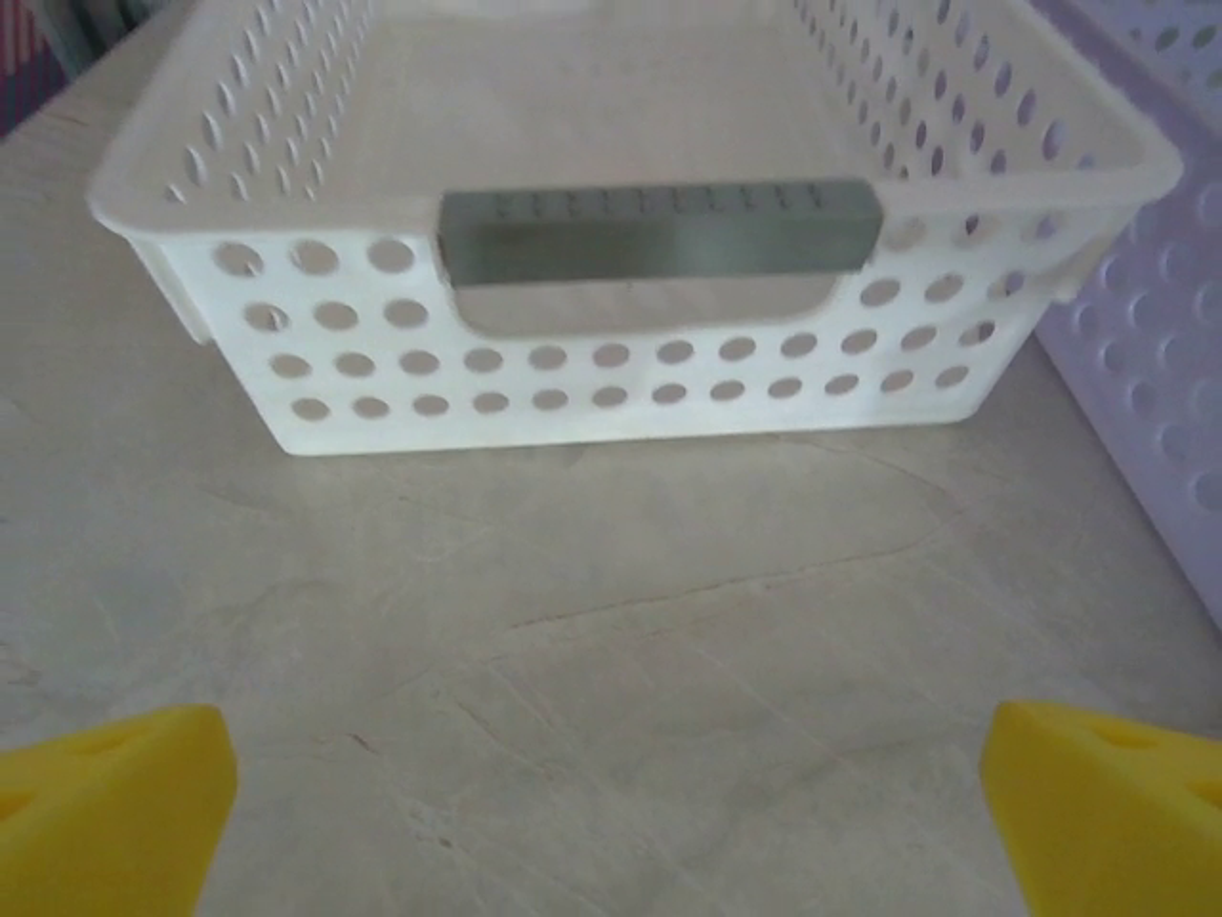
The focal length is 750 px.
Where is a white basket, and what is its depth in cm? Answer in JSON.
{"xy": [281, 167], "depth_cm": 21.6}
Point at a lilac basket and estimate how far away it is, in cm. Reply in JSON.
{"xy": [1135, 348], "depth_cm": 18.7}
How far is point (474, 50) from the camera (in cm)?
34.3
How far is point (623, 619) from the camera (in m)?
0.174
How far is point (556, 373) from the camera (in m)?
0.176
